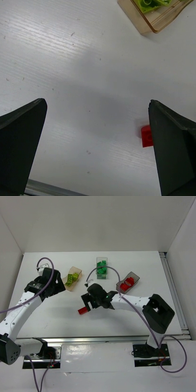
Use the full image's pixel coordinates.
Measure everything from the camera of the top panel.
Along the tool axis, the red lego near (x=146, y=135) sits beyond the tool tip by 2.2 inches.
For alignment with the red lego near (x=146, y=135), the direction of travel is right.
